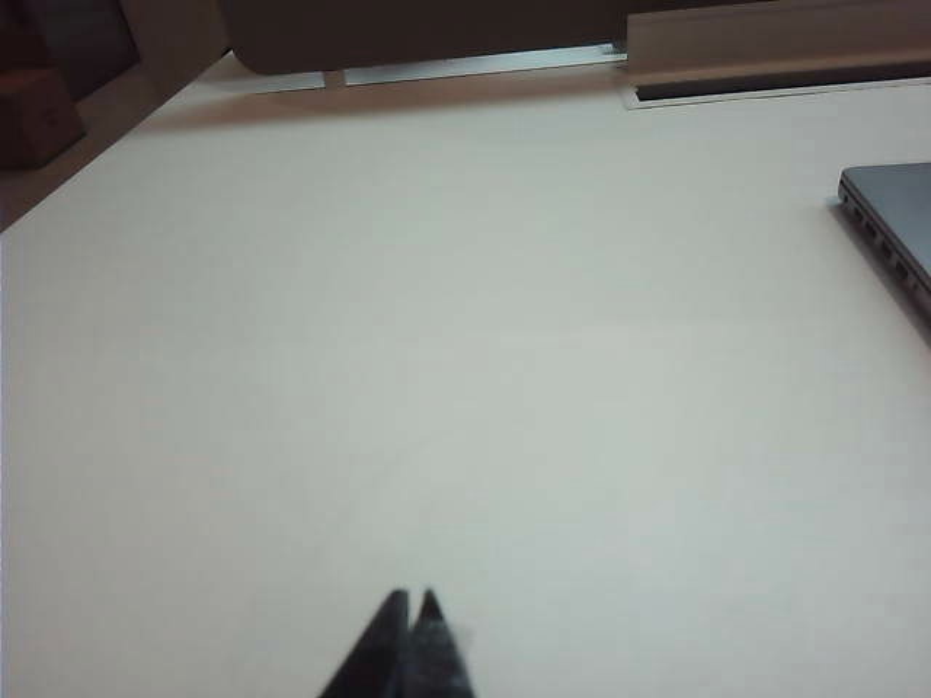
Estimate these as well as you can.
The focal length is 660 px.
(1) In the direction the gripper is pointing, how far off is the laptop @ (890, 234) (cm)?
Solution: 27.3 cm
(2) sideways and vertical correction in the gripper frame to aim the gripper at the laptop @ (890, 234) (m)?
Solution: 0.224 m to the right, 0.037 m down
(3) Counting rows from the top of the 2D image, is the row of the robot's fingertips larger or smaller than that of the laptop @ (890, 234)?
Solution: larger
